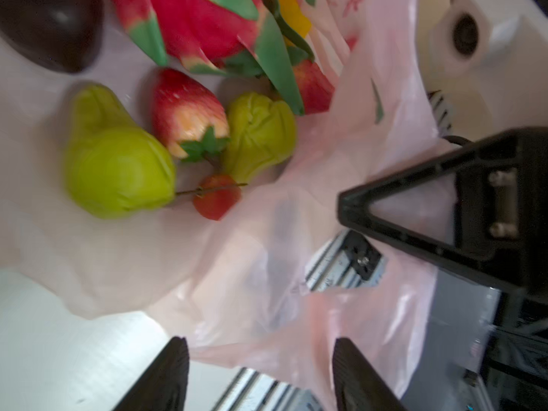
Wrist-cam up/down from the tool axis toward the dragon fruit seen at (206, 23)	up
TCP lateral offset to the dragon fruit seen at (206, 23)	left by 0.034 meters
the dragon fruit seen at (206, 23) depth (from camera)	0.156 meters
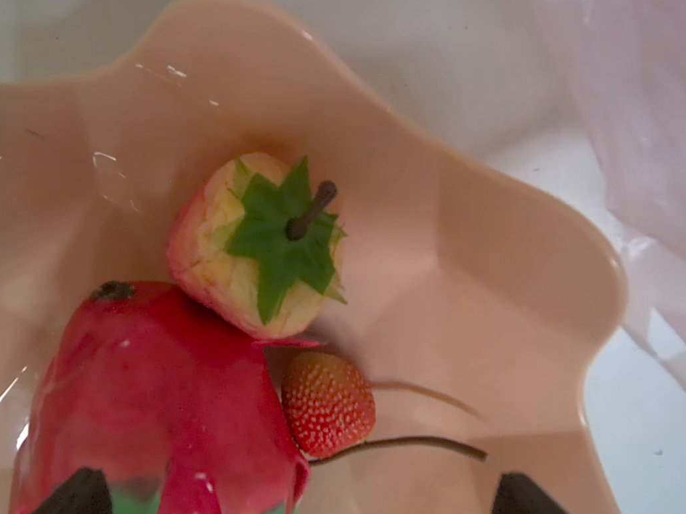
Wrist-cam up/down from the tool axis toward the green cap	up
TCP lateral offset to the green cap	left by 0.011 meters
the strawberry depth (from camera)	0.165 meters
